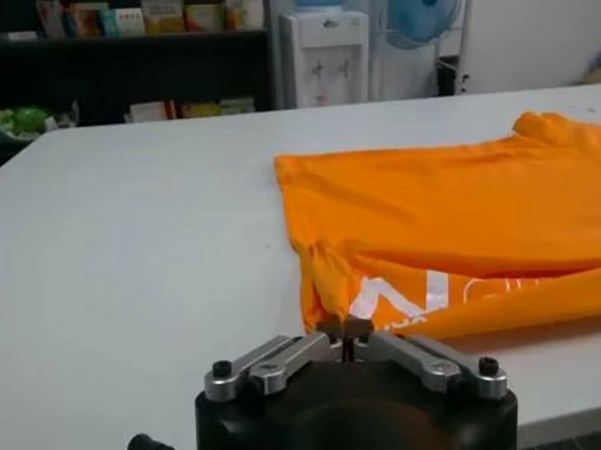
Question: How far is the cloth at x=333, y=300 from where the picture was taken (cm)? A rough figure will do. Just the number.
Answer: 26

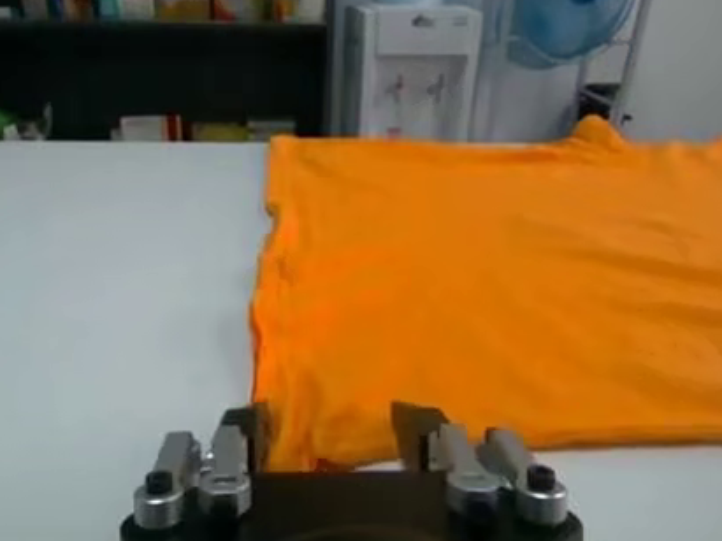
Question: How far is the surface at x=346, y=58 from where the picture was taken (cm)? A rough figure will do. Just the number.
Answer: 153

